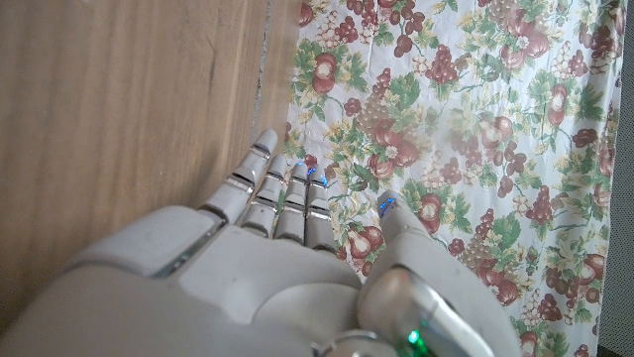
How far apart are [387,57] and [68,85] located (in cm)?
61.3

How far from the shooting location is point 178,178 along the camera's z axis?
13.8 cm

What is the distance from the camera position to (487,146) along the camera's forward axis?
22.32 inches

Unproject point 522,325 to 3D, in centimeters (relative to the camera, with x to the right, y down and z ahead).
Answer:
(52.2, 33.3, 57.5)

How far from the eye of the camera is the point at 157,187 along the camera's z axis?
0.120 m

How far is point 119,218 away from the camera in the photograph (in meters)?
0.099

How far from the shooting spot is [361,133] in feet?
1.831

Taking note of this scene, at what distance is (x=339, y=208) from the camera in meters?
0.557

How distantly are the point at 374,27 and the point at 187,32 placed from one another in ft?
1.847

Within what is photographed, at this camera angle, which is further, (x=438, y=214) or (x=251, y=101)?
(x=438, y=214)

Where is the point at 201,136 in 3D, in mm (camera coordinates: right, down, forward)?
(-85, -33, 159)

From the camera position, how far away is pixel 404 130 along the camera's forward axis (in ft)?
1.839

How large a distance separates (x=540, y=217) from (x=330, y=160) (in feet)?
1.838

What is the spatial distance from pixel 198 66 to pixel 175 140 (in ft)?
0.161

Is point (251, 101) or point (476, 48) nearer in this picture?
point (251, 101)

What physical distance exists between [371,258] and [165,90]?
535 millimetres

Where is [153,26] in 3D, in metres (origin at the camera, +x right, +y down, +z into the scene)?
(-0.079, -0.069, 0.104)

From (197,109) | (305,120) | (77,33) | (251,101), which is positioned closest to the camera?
(77,33)

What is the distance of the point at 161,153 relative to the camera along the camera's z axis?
4.74 inches

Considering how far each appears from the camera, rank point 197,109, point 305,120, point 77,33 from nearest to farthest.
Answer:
1. point 77,33
2. point 197,109
3. point 305,120

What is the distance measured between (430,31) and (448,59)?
3.12 inches

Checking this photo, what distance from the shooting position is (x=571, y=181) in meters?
0.576

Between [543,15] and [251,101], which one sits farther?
[543,15]
